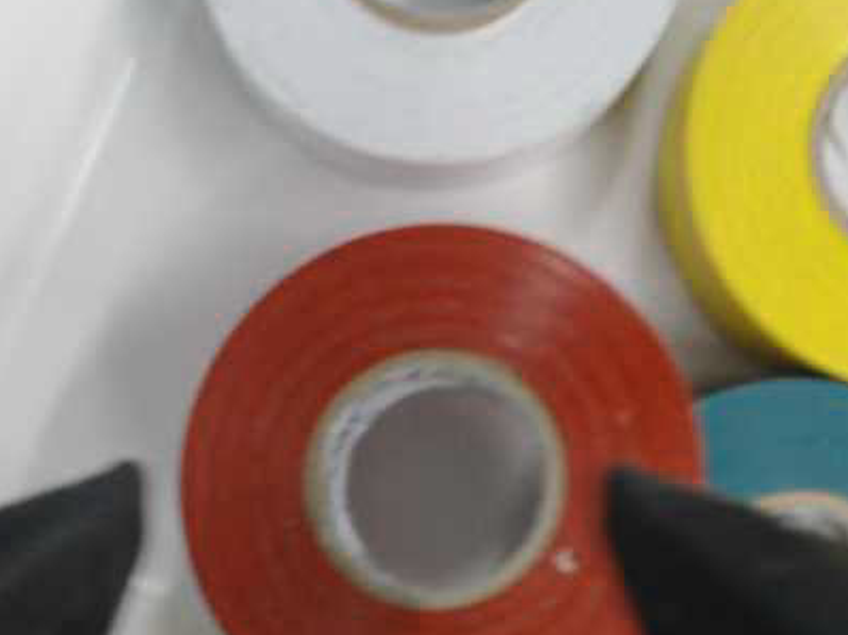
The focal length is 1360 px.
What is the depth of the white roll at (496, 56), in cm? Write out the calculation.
Real span ≈ 6.3 cm
Endpoints: (233, 56), (646, 56)
Apparent span = 646 − 233 = 413 px
Depth = focal length × real span / apparent span = 1360 × 6.3 / 413 = 20.7 cm
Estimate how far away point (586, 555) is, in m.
0.187
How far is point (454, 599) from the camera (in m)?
0.191
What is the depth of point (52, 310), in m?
0.224
